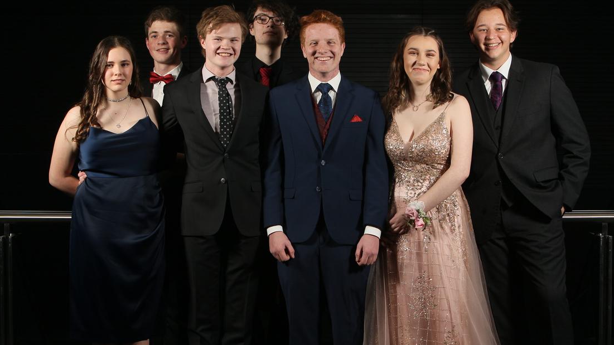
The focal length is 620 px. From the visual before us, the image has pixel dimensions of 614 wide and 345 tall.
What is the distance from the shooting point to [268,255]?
3.00m

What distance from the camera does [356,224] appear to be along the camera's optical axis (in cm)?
264

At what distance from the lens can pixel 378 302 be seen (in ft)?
9.15

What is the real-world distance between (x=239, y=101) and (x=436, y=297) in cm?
124

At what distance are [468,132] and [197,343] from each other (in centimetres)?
152

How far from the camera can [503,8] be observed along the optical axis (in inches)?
118

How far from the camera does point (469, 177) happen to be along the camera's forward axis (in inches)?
117

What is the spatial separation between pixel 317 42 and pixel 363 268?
1.00 m

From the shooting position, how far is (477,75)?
3039mm

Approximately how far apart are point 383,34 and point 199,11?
1723mm

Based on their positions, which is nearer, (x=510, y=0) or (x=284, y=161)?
(x=284, y=161)

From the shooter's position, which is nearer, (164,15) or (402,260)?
(402,260)

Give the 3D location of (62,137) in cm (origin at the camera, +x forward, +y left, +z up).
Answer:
(278, 110, 16)

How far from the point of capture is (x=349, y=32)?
19.0ft

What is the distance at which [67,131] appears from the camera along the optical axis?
2770 mm

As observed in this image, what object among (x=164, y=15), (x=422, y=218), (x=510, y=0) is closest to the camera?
(x=422, y=218)

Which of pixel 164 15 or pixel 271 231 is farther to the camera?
pixel 164 15

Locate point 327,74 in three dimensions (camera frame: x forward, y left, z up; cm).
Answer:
(272, -9, 43)

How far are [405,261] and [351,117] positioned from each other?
675 millimetres

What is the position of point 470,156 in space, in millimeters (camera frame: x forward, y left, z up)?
(2757, -730, 72)

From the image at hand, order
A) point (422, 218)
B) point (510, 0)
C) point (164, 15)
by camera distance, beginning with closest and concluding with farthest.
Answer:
point (422, 218) < point (164, 15) < point (510, 0)

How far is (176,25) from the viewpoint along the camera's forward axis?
3.46 m

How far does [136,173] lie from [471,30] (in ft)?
5.76
